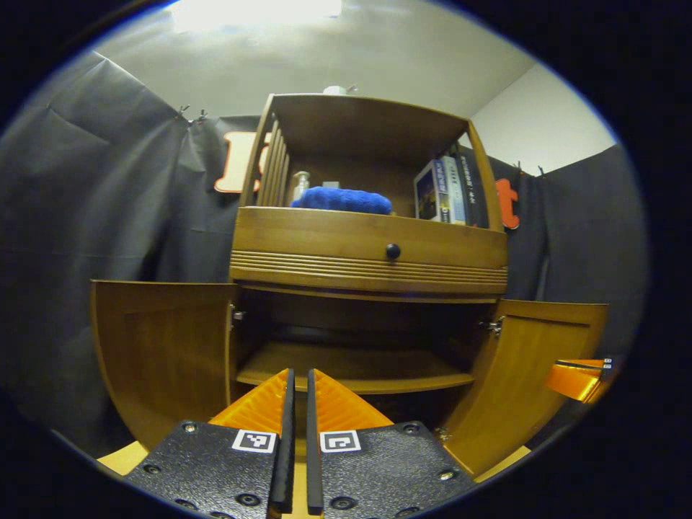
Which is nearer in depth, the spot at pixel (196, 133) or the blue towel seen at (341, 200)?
blue towel seen at (341, 200)
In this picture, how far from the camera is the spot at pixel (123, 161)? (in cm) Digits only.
42.7
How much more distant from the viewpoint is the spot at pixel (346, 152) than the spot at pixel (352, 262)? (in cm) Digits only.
36.8
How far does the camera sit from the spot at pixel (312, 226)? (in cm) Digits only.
32.4
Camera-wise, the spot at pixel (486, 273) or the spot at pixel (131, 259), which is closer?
spot at pixel (486, 273)
